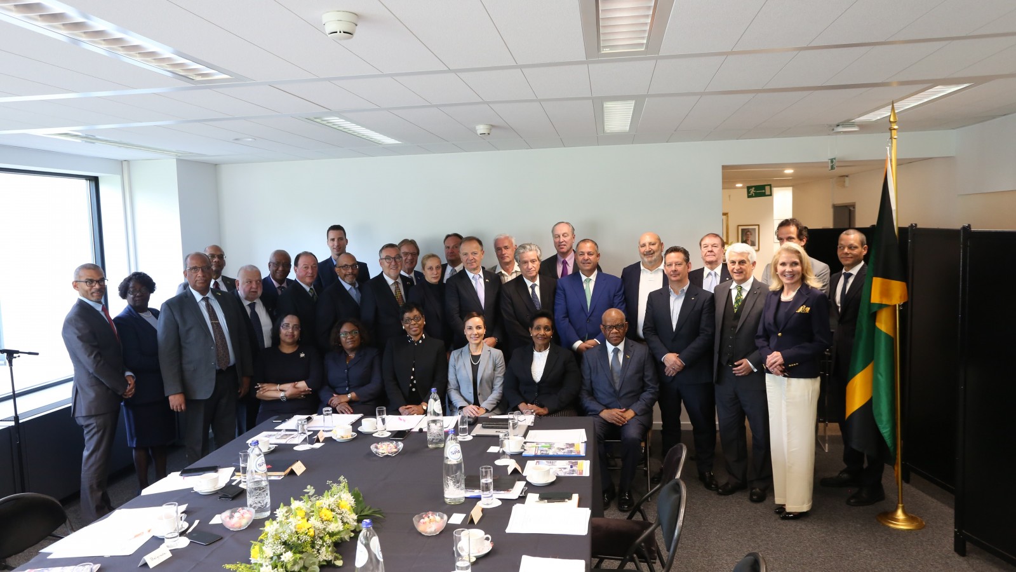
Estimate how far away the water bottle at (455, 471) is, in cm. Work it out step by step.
Endpoints: (452, 429), (454, 504)
Real size ≈ 34.2 cm
Size in the image = √((454 - 452)² + (504 - 429)²) = 75 px
Focal length ≈ 590 px
Depth = focal length × real size / size in the image = 590 × 34.2 / 75 = 269.0 cm
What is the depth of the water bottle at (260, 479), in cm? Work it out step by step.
Endpoints: (254, 440), (259, 518)
Real size ≈ 34.8 cm
Size in the image = √((259 - 254)² + (518 - 440)²) = 78 px
Depth = focal length × real size / size in the image = 590 × 34.8 / 78 = 263.2 cm
